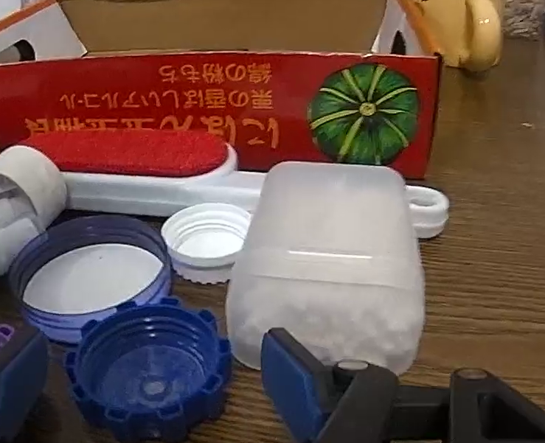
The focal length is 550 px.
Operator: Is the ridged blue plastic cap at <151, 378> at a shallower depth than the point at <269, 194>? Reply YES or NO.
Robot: YES
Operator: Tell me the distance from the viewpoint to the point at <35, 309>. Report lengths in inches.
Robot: 7.6 inches from the camera.
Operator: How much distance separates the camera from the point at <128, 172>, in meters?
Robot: Maybe 0.256 meters.
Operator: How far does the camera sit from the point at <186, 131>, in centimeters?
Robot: Somewhere near 28.7 centimeters.
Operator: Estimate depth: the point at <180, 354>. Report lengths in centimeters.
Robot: About 18.0 centimeters.
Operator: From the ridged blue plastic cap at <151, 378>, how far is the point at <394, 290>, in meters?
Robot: The distance is about 0.083 meters.
